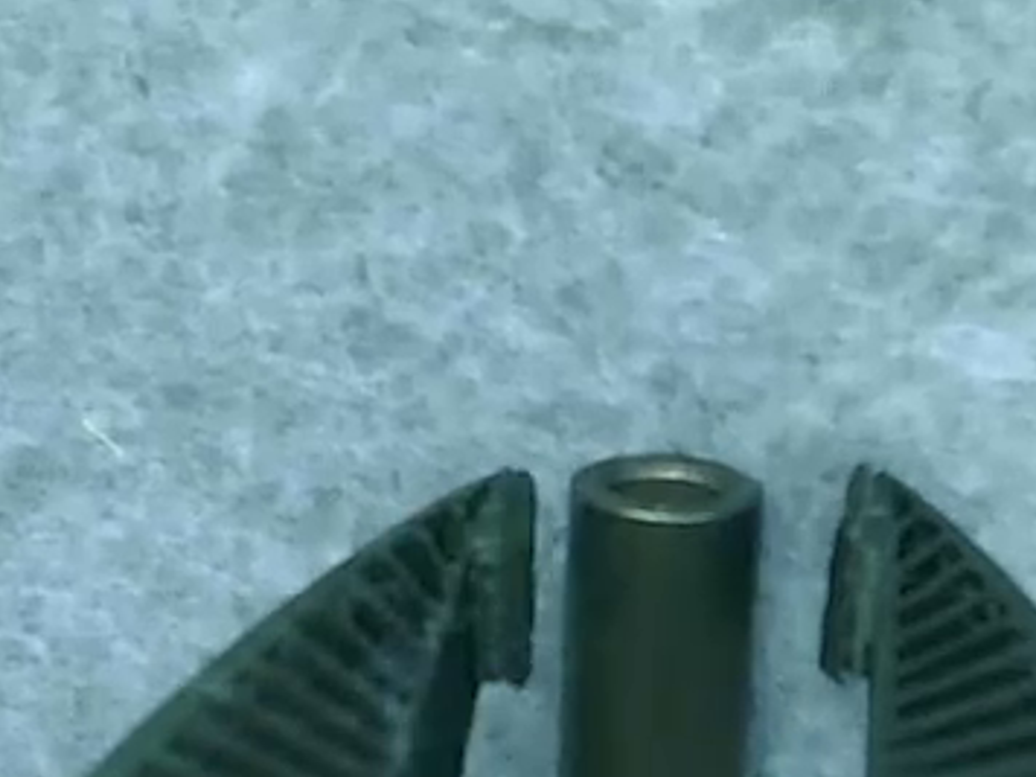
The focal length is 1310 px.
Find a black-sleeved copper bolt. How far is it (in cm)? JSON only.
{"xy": [662, 528], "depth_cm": 11.2}
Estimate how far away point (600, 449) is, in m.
0.130
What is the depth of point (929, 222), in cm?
11.7
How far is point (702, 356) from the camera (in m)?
0.125
